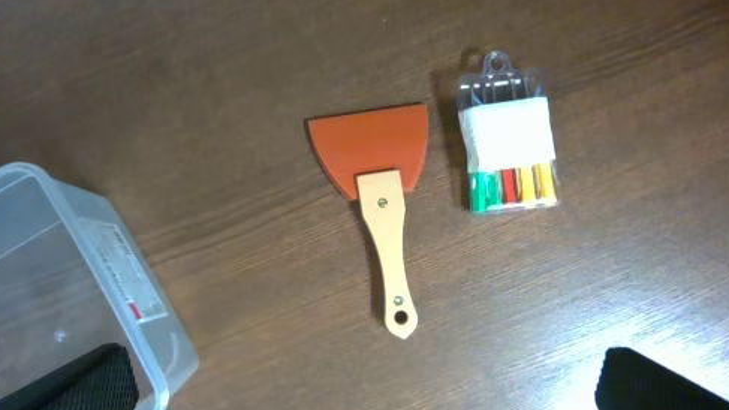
<question>Measure the width of the label at (506, 127) from the image. I need it in inches. Format: JSON</question>
<answer>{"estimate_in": 2.6}</answer>
